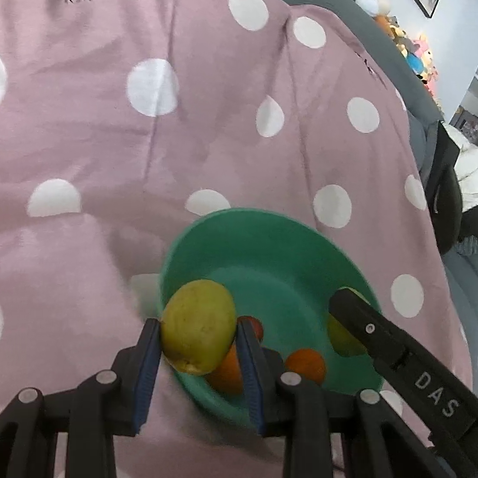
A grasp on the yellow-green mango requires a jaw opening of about 3.3 cm.
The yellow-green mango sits 10.5 cm from the camera.
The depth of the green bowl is 27.3 cm.
